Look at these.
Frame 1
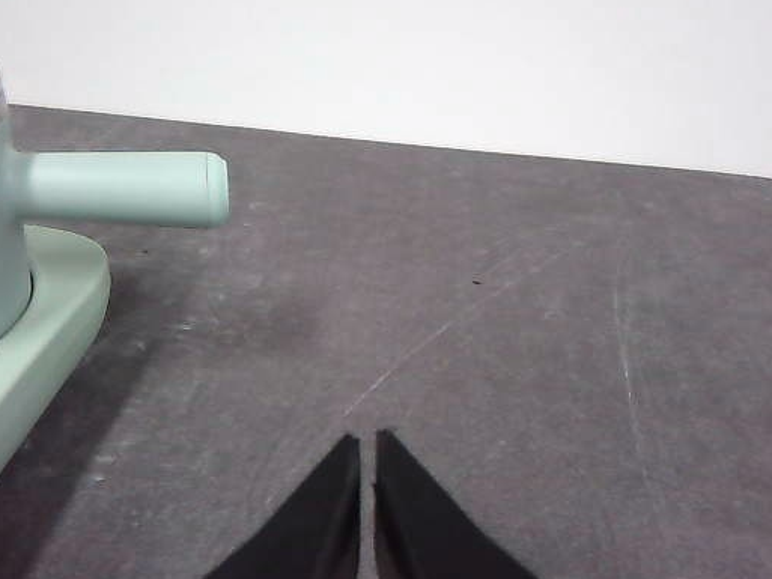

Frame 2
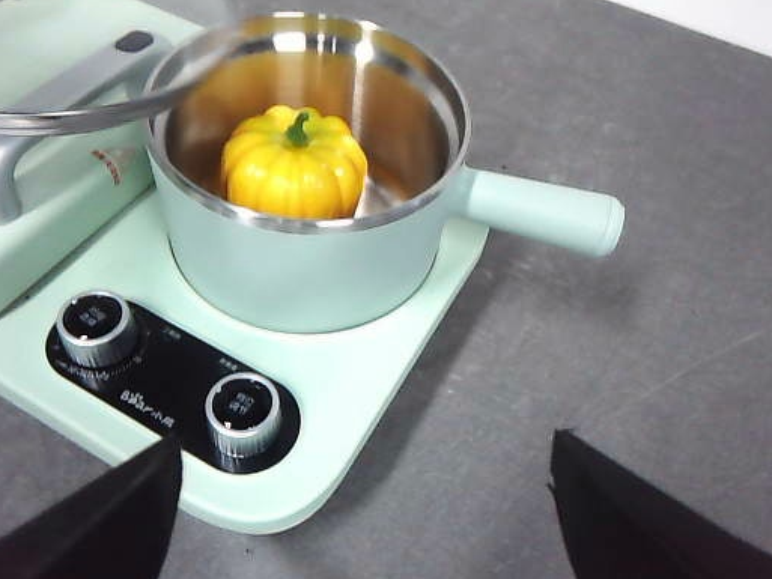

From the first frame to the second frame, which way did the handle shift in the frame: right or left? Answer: Right.
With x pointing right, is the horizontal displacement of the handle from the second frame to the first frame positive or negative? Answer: Negative.
